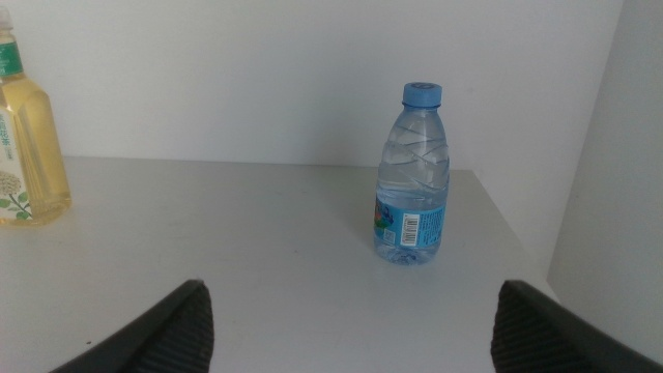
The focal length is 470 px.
1. What depth does the camera see the bottle @ (412, 172) at (centimetres)? Format: JSON
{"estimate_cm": 40.7}
2. How far is the fingertip position from the colourful label @ (408, 228) (centimetres)? Format: JSON
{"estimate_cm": 31.3}
3. Would you say the bottle @ (412, 172) is left or right of the gripper? Format: JSON
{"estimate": "right"}
4. Where does the blue cap @ (422, 93) sit laterally compared with the fingertips (centimetres)? Format: JSON Use signs: + is right.
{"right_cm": 6.6}
5. Distance from the jaw tips to the blue cap @ (422, 93) along the approach axis (centimetres)? Format: JSON
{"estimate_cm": 28.7}
